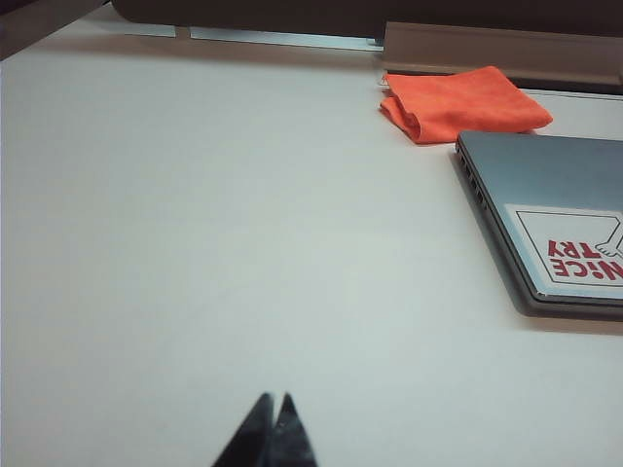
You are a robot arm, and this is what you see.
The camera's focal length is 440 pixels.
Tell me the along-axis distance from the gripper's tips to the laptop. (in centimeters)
~27.0 centimetres.
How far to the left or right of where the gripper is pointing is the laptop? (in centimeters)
Right by 19.3 centimetres.
